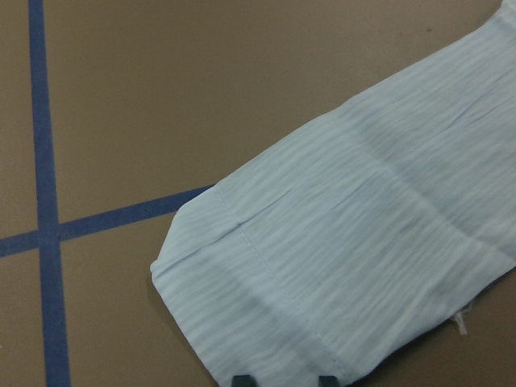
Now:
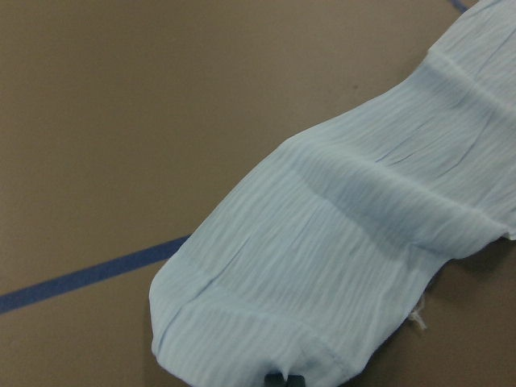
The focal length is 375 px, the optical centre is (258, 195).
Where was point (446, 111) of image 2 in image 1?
out of view
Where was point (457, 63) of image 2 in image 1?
out of view
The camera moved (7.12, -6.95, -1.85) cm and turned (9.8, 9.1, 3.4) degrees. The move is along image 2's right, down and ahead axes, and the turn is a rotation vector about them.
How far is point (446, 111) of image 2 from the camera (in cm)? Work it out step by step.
Match in image 1: out of view, so can't triangulate
Depth by eye ≈ 25.5 cm
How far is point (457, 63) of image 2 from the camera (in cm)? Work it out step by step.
Match in image 1: out of view, so can't triangulate
Depth by eye ≈ 27.1 cm
